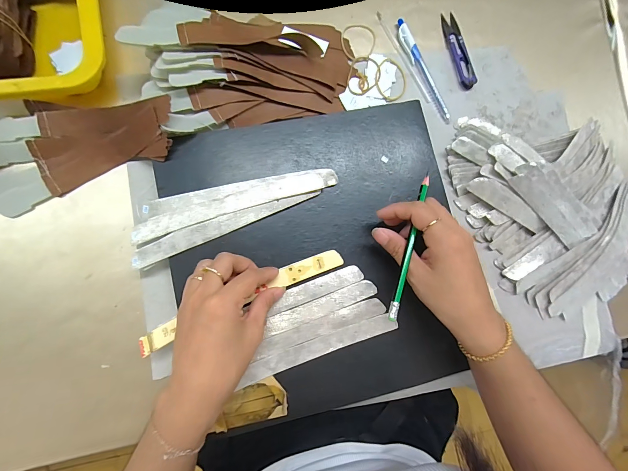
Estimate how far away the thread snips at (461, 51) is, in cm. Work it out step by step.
Edges: (442, 13), (468, 90)
Actual size across the line of sight ≈ 10.1 cm
Apparent size = sqrt((468 - 442)^2 + (90 - 13)^2) = 81 px
Focal length ≈ 300 px
Distance = focal length * actual size / apparent size = 300 * 10.1 / 81 = 37.4 cm
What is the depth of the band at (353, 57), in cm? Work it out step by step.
Edges: (354, 24), (354, 64)
Actual size across the line of sight ≈ 4.9 cm
Apparent size = 64 - 24 = 40 px
Distance = focal length * actual size / apparent size = 300 * 4.9 / 40 = 36.8 cm
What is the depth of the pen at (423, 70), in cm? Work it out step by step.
Edges: (396, 21), (447, 123)
Actual size across the line of sight ≈ 13.9 cm
Apparent size = sqrt((447 - 396)^2 + (123 - 21)^2) = 114 px
Distance = focal length * actual size / apparent size = 300 * 13.9 / 114 = 36.6 cm
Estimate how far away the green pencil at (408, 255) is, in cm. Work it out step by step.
Edges: (427, 175), (391, 321)
Actual size across the line of sight ≈ 13.8 cm
Apparent size = sqrt((427 - 391)^2 + (321 - 175)^2) = 150 px
Distance = focal length * actual size / apparent size = 300 * 13.8 / 150 = 27.6 cm
